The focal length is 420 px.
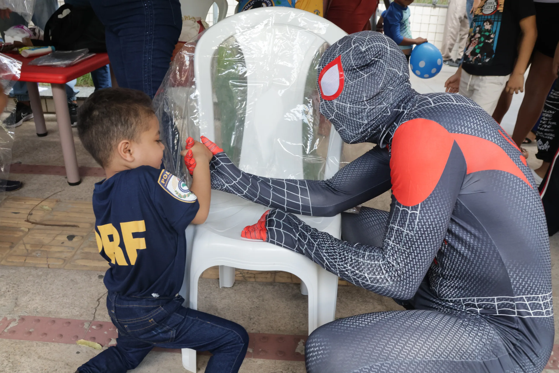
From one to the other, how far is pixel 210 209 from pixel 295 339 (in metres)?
0.52

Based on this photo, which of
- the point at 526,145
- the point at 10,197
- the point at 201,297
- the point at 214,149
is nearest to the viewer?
the point at 214,149

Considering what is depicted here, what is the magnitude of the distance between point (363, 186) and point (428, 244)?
0.42 metres

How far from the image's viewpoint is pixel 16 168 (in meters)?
2.51

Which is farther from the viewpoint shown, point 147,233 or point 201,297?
point 201,297

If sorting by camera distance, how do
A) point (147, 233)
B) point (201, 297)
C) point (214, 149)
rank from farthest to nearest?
point (201, 297), point (214, 149), point (147, 233)

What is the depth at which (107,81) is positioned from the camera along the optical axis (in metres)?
3.24

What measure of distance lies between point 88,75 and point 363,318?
4571 millimetres

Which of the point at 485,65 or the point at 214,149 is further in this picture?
the point at 485,65

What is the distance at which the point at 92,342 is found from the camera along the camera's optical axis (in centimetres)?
132

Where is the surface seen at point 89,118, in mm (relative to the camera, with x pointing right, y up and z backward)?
(-479, 172, -1047)

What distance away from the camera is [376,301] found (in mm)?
1565

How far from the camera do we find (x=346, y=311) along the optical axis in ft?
4.95

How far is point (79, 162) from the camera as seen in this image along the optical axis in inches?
104

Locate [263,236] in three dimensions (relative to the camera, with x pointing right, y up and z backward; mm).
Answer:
(-42, -134, -1113)

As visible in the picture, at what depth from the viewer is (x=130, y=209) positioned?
3.30 ft

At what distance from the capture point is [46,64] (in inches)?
87.0

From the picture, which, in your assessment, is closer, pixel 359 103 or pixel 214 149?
pixel 359 103

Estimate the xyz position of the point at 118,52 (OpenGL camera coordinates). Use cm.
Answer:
(-65, 54, -167)

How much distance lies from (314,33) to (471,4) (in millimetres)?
3594

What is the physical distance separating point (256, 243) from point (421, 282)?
0.46 metres

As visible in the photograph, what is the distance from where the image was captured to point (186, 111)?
138cm

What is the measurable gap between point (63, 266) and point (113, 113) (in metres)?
0.94
